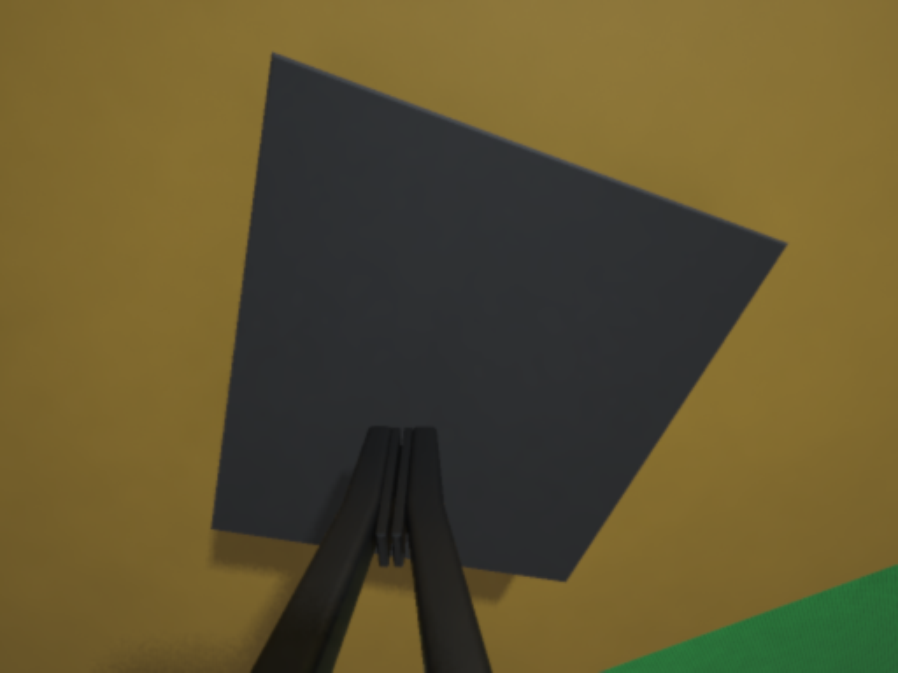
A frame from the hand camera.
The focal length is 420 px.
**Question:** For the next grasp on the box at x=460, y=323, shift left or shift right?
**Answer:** right

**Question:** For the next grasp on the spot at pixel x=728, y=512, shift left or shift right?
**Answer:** right

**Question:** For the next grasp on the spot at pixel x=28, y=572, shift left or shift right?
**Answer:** left

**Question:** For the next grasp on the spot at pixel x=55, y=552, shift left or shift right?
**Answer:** left

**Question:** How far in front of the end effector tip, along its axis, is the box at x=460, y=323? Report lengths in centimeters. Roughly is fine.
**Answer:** 2 cm

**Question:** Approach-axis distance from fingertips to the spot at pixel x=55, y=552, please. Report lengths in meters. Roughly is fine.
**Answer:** 0.03 m

